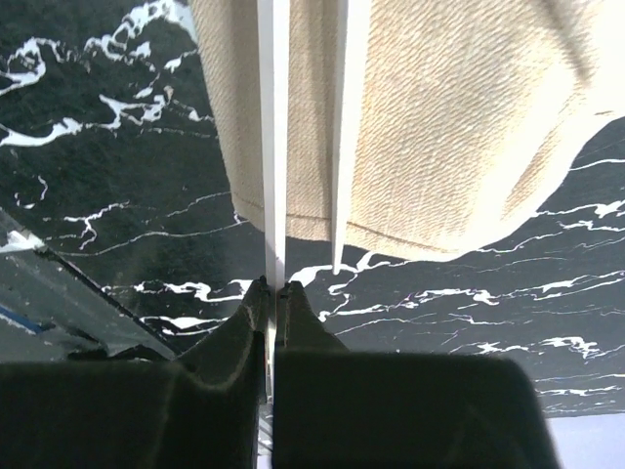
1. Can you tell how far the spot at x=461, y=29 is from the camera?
Depth: 3.1 in.
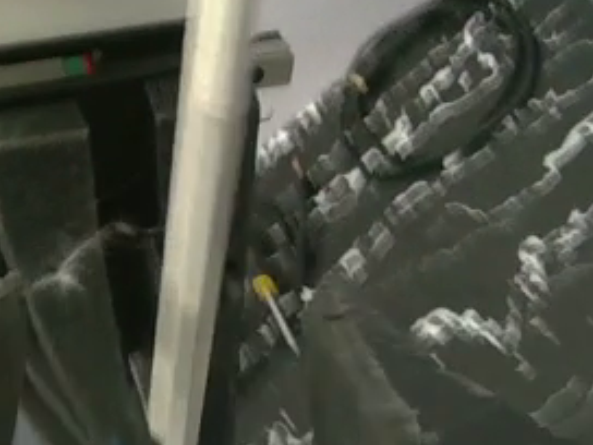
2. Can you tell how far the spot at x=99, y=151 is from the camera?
Depth: 7.8 in.
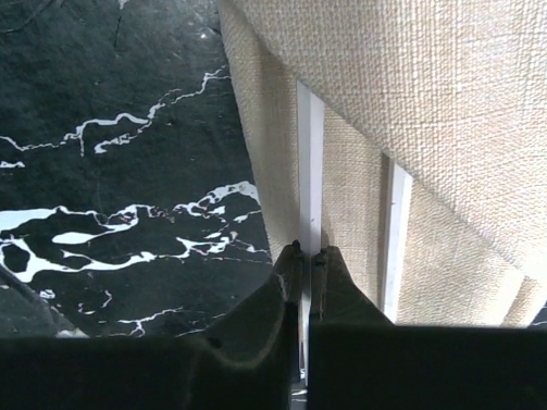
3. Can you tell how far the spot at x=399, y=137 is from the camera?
Depth: 3.7 in.
